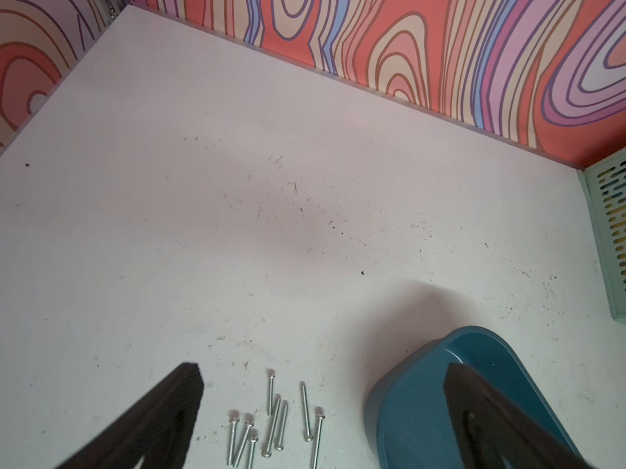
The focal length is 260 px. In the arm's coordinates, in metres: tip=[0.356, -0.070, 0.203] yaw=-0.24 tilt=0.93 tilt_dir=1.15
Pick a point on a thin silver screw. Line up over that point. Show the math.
Thin silver screw: pixel (282, 425)
Going straight down, the gripper lands at: (276, 368)
Error right in the image ≈ 0.008 m
Error up in the image ≈ -0.045 m
Image right, in the arm's axes = (cos(yaw), sin(yaw)) = (cos(-0.24), sin(-0.24)) = (0.971, -0.238)
Image up, in the arm's axes = (-sin(yaw), cos(yaw)) = (0.238, 0.971)
Move = error right · image right + error up · image up = 0.008 · (0.971, -0.238) + (-0.045) · (0.238, 0.971) = (-0.003, -0.046) m
Goal = tip + move = (0.356, -0.070) + (-0.003, -0.046) = (0.353, -0.116) m
Length of the move = √((-0.003)² + (-0.046)²) = 0.046 m
Lined up already (within 0.02 m)? 0.046 ≥ 0.02, so no
